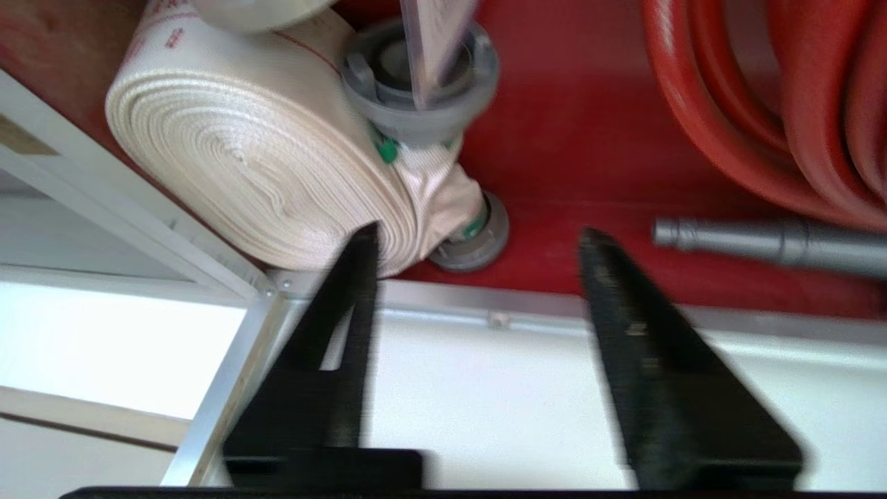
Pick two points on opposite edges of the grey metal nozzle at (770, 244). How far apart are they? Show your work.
Physical size ≈ 3.6 cm
Edges: (768, 262), (774, 222)
Apparent size = √((774 - 768)² + (262 - 222)²) = 40 px
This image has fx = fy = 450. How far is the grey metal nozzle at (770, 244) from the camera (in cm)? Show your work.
Distance from the camera = focal length × physical size / apparent size = 450 × 3.6 / 40 = 40.5 cm
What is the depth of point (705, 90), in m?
0.239
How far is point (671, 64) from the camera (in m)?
0.220
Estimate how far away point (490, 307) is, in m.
0.431
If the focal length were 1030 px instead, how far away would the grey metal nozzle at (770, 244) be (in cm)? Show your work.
Distance from the camera = focal length × physical size / apparent size = 1030 × 3.6 / 40 = 92.7 cm
